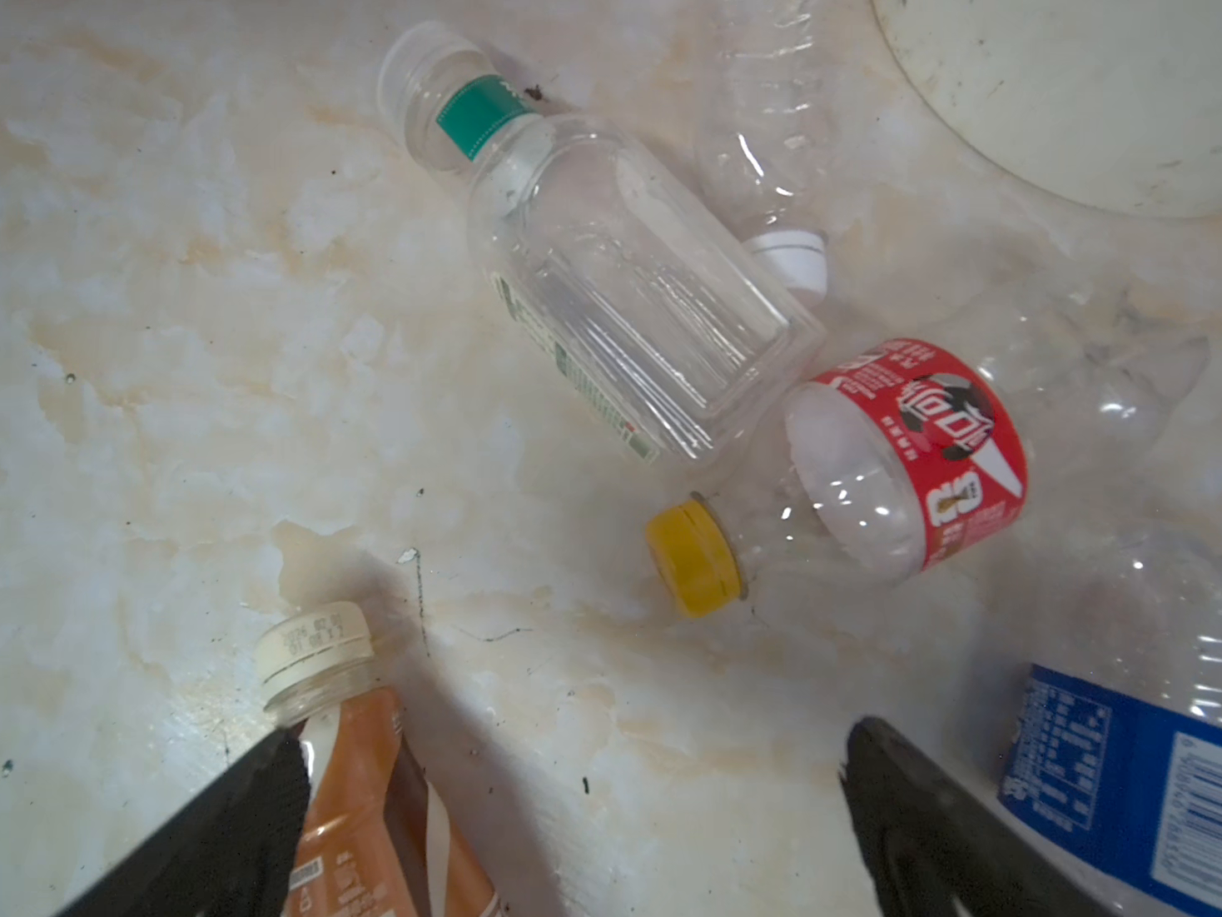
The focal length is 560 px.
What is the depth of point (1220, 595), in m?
0.15
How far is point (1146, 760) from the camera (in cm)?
14.0
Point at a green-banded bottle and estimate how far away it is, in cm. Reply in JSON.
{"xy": [620, 305], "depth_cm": 15.8}
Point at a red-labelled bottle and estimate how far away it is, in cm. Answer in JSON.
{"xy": [914, 452], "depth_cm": 14.3}
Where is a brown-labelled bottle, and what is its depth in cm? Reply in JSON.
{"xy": [360, 823], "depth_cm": 14.5}
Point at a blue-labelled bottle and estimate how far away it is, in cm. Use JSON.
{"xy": [1155, 806], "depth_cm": 13.7}
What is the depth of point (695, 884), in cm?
18.0
